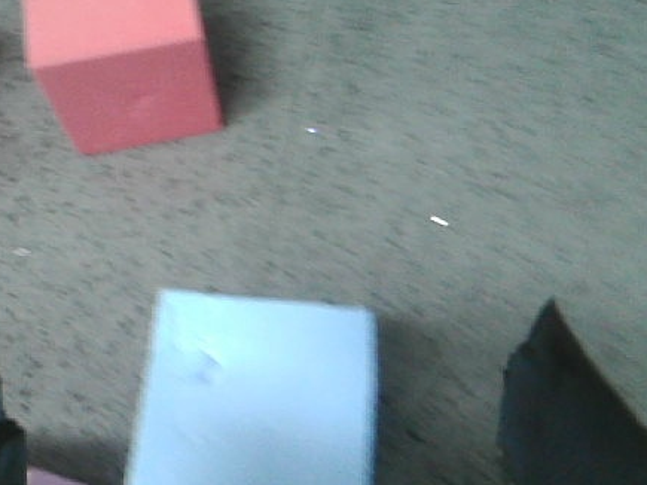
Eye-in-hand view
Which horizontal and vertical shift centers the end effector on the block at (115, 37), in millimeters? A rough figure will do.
The end effector points straight at the block at (115, 37) after shifting 48mm to the left and 40mm up.

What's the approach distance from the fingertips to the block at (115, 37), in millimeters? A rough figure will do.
Only counting the approach direction, the block at (115, 37) is forward of the fingertip plane by 161mm.

